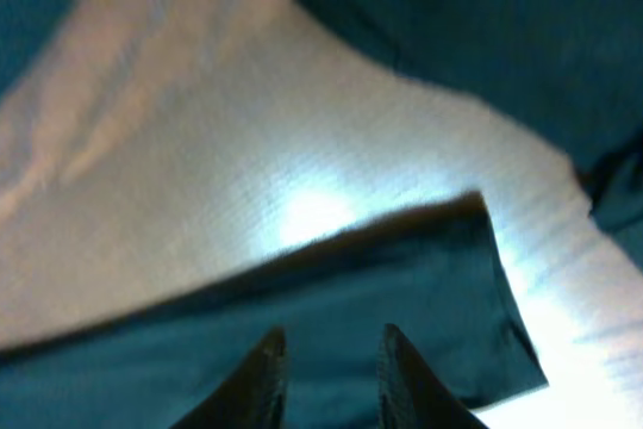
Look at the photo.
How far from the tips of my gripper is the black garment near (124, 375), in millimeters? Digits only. 209
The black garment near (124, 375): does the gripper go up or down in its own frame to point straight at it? down
